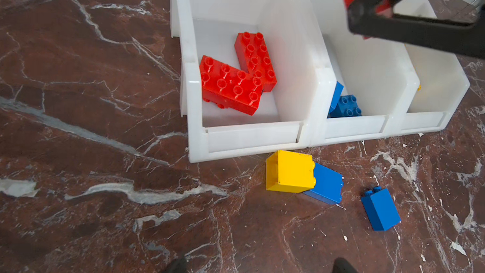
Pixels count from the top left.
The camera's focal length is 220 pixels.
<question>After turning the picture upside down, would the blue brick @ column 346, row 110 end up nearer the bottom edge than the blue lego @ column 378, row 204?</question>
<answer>Yes</answer>
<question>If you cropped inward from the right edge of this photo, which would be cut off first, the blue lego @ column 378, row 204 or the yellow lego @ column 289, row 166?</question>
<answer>The blue lego</answer>
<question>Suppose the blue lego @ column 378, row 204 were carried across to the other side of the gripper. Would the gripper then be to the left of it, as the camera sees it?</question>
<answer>No</answer>
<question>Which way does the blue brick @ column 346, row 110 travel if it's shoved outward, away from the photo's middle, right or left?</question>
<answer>Right</answer>
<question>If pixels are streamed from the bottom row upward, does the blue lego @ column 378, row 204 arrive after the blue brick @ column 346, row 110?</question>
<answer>No</answer>
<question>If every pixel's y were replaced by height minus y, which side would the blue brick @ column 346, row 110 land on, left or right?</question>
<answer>Right</answer>
